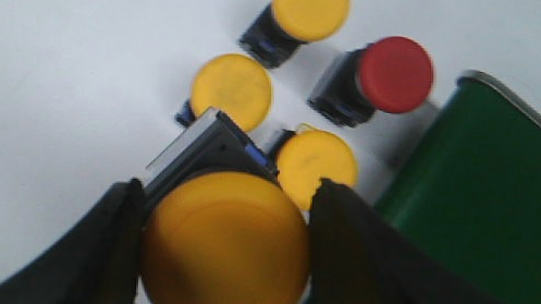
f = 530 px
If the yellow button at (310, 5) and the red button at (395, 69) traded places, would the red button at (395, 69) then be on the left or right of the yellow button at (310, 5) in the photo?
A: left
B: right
A
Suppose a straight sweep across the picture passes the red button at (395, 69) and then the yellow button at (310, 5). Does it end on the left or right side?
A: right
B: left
B
